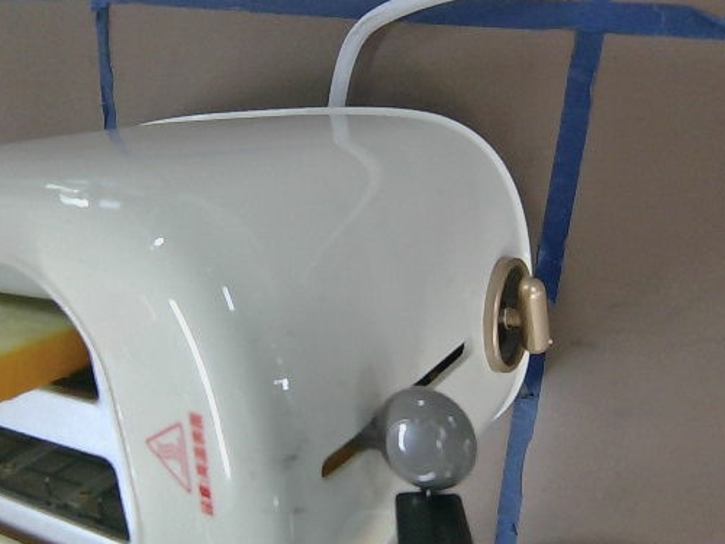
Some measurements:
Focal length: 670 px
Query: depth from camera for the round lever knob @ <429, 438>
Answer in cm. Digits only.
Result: 15.2
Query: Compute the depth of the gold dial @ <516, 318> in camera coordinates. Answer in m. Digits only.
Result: 0.225
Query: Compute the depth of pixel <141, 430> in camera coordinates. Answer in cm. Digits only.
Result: 15.0
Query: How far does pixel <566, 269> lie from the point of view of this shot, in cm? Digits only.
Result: 25.7
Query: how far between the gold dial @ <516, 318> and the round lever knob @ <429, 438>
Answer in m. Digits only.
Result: 0.085
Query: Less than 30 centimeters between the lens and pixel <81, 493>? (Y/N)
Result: Y
